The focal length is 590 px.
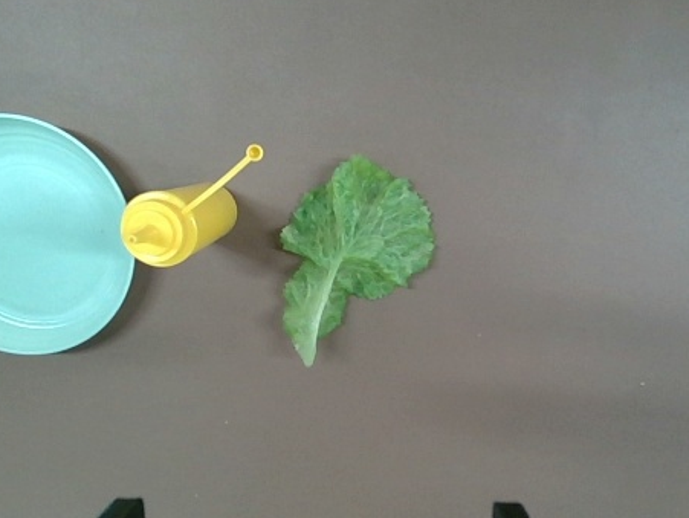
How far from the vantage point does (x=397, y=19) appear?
1.571 ft

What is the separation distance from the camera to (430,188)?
500 millimetres

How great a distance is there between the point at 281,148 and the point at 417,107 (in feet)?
0.38

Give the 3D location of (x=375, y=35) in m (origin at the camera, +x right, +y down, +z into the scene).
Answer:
(0.025, -0.177, 0.482)

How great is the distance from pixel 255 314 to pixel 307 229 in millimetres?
92

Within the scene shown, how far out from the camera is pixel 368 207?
19.25 inches

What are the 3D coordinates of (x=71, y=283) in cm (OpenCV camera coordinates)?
(-23.6, 2.2, 51.7)

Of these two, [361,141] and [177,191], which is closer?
[177,191]

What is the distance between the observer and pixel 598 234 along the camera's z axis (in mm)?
498

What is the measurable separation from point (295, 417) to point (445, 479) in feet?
0.50

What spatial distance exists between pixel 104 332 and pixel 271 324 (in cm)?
15.0

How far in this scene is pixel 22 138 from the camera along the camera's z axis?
49.2 centimetres

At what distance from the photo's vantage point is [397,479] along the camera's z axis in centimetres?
54.2

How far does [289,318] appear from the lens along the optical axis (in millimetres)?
498

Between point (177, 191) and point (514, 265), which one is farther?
point (514, 265)

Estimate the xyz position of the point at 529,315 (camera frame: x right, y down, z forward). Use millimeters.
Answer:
(162, 50, 512)

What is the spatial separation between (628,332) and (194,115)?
0.42 metres

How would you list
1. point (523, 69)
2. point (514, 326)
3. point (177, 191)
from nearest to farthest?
point (177, 191) → point (523, 69) → point (514, 326)

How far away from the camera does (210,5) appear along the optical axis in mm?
483

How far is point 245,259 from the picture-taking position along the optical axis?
516 mm

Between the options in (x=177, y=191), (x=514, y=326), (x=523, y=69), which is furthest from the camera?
(x=514, y=326)

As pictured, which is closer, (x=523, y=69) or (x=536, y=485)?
(x=523, y=69)

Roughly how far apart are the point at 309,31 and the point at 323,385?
29.9 centimetres
